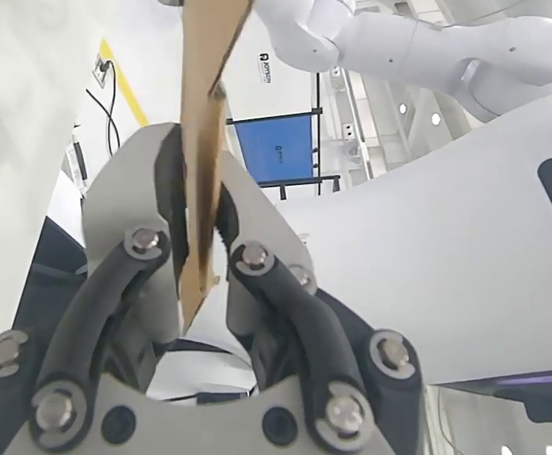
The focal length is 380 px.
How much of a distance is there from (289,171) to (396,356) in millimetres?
4381

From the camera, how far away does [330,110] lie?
5294 millimetres

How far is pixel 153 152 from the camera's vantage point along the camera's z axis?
0.110 meters

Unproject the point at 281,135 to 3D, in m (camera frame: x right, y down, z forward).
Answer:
(0.066, -0.997, 4.127)

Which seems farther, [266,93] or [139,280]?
[266,93]

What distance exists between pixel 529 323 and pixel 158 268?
0.335 m

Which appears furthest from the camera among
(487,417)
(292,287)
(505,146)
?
(487,417)

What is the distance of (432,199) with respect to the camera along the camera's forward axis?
1.298 feet

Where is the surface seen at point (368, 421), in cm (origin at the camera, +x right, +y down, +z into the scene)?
(1.4, 2.9, 6.6)

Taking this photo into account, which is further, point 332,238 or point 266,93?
point 266,93

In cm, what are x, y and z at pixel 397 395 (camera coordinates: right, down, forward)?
(2.1, 2.9, 7.5)

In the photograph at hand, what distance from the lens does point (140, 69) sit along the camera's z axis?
1.987m

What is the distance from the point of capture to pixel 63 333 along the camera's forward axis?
69mm

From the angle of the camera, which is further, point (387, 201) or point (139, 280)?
point (387, 201)

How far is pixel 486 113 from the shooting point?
0.529 metres

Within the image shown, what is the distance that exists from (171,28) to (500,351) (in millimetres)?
2874

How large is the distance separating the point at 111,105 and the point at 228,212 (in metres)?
1.807

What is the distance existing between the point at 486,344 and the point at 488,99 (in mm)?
323

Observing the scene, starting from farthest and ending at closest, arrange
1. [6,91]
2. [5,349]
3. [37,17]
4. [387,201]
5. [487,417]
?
1. [487,417]
2. [387,201]
3. [37,17]
4. [6,91]
5. [5,349]

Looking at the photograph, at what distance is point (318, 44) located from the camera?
1.524 ft

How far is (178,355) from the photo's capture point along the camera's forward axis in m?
0.466

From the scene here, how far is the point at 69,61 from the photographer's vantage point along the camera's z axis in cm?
36.8

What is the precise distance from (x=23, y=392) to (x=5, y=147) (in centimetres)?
29.0
